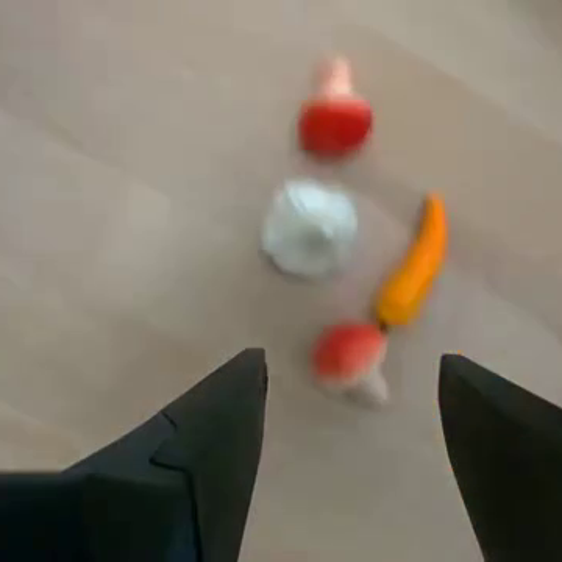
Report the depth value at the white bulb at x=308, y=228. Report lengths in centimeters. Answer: Looks like 18.0 centimeters.
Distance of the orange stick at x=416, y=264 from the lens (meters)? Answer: Its depth is about 0.193 meters.
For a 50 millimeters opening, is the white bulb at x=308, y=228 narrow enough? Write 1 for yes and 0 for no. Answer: 1
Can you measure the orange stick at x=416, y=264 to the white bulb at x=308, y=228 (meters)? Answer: About 0.045 meters apart.
